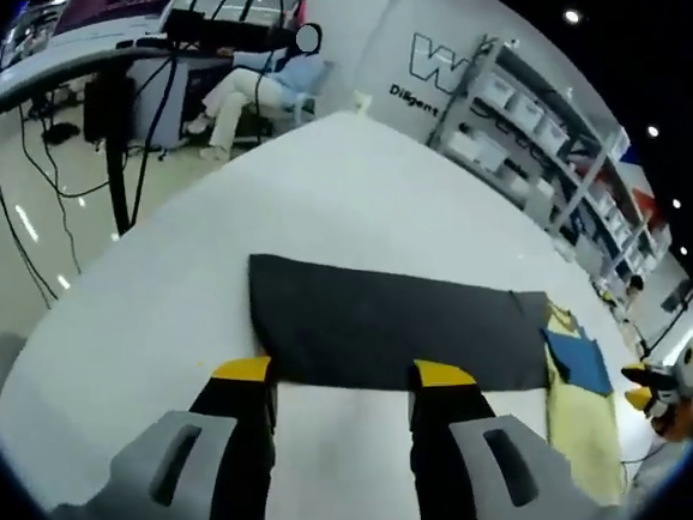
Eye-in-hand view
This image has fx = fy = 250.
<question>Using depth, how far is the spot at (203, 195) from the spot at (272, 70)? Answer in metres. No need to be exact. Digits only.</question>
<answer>2.0</answer>
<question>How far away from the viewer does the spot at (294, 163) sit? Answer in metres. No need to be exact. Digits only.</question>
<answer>0.3</answer>
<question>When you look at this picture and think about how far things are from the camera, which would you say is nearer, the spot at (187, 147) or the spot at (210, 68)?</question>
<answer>spot at (210, 68)</answer>
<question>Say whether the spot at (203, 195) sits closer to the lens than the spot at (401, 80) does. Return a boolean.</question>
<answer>True</answer>
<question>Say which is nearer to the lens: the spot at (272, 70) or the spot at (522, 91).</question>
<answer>spot at (272, 70)</answer>
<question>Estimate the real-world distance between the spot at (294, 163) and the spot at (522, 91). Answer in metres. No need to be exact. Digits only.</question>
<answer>2.9</answer>
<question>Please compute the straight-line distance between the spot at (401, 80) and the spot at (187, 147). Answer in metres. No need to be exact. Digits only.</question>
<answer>2.0</answer>
